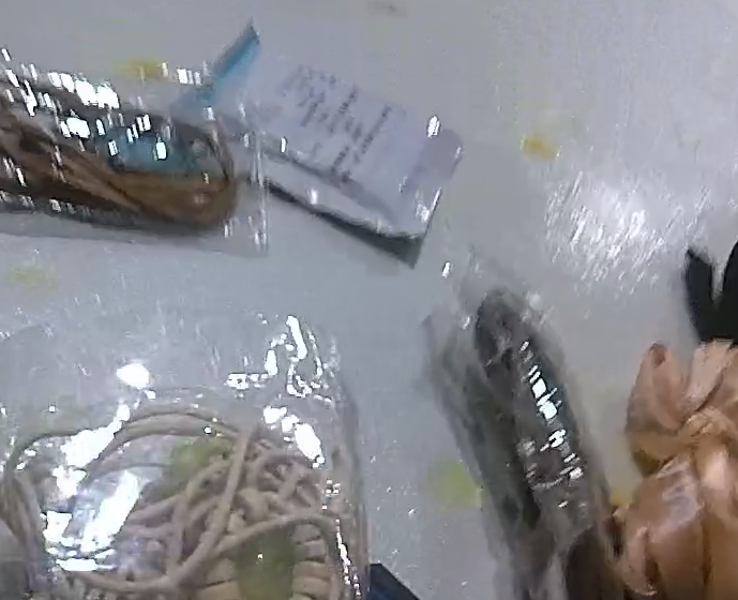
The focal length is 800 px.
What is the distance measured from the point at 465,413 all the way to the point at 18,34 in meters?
0.23

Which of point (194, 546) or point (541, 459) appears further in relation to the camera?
point (541, 459)

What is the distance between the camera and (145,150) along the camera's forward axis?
0.25 metres

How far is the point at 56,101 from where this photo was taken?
25.2 centimetres

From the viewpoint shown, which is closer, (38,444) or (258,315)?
(38,444)

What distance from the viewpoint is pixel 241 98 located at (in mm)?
287

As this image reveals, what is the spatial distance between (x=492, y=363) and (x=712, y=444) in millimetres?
72

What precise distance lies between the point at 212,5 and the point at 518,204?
15.7 cm

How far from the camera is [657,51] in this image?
0.42m

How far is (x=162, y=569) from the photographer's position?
124 mm

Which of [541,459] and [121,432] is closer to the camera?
[121,432]

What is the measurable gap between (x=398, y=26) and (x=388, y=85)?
0.05 meters

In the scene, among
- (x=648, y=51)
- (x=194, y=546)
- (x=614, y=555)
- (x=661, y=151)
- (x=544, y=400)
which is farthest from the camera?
(x=648, y=51)

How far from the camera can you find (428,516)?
0.22 meters

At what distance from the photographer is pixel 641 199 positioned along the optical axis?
0.33m

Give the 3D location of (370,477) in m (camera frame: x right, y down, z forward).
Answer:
(0.001, 0.049, 0.221)

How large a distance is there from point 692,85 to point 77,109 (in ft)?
1.08

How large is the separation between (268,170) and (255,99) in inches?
1.28

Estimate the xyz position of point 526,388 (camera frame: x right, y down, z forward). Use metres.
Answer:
(0.046, 0.025, 0.229)

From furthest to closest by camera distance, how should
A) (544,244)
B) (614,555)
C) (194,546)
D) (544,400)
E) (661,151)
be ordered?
(661,151)
(544,244)
(544,400)
(614,555)
(194,546)

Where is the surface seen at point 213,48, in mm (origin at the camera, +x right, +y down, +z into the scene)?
(-60, -105, 315)

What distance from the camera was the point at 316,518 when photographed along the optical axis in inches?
5.41

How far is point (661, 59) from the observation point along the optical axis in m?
0.42
